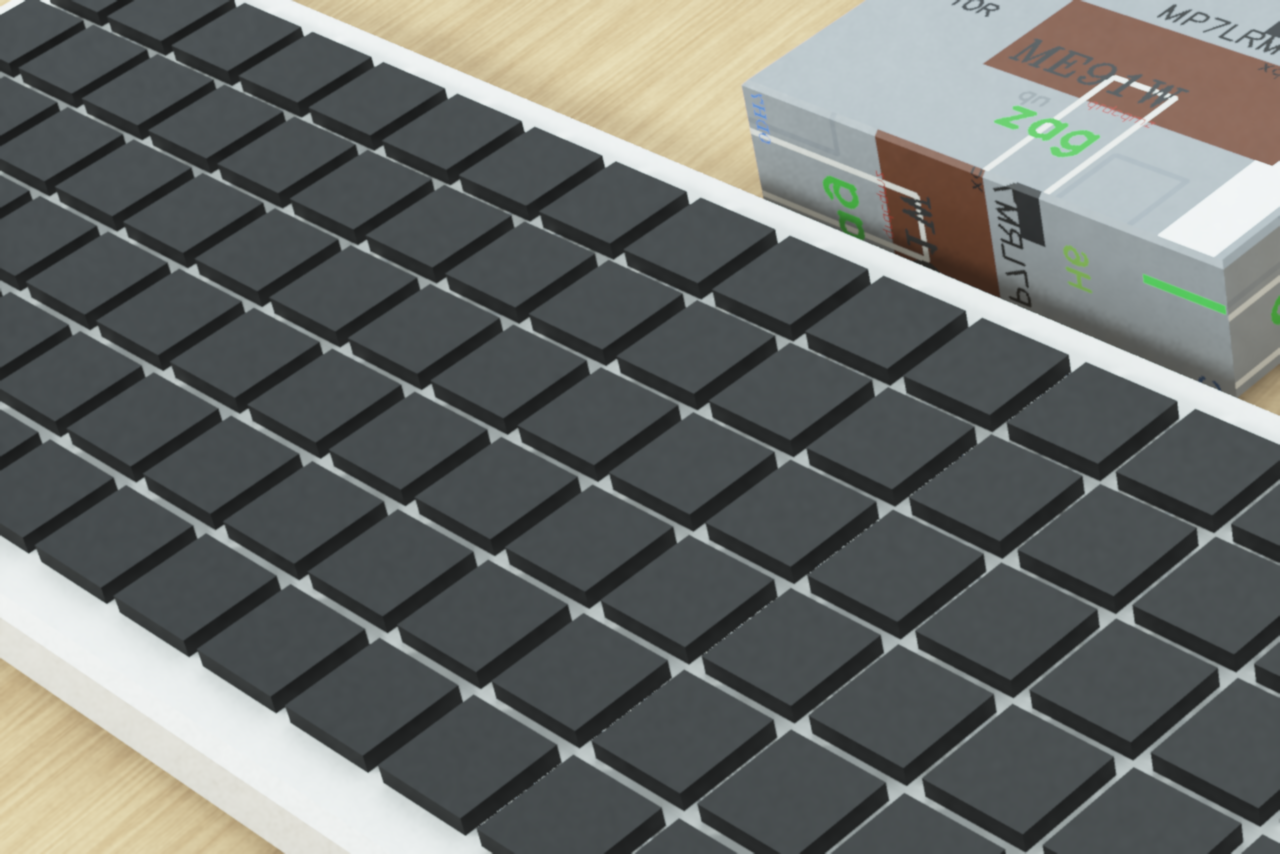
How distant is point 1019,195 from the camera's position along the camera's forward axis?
49.7cm

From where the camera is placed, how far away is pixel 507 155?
0.541 m

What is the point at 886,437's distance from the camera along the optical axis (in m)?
0.466

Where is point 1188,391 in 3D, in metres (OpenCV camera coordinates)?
(0.073, -0.005, 0.467)

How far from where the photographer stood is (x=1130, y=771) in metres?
0.406

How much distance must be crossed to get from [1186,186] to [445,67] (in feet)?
0.457

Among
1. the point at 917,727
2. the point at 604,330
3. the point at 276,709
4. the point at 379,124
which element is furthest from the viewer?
the point at 379,124

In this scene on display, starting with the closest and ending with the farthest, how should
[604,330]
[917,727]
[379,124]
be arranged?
[917,727] < [604,330] < [379,124]

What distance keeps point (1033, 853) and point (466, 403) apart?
12.4 centimetres

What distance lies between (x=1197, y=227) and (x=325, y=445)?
125 millimetres

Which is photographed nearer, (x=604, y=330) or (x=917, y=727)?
(x=917, y=727)

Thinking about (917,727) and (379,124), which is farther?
(379,124)

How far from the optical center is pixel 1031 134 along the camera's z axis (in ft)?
1.661

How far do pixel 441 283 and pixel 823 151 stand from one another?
0.061 meters

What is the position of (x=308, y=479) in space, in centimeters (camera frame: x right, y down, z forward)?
(-4.6, 0.7, 48.2)

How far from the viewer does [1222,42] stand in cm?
51.7

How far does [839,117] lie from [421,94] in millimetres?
77

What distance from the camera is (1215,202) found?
0.484 meters

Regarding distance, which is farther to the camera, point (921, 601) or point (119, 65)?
point (119, 65)

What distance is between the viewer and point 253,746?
443 mm

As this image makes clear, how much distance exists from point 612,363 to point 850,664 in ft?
0.266

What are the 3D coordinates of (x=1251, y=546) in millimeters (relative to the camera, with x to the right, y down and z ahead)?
(77, 15, 438)

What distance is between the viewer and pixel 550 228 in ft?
1.727
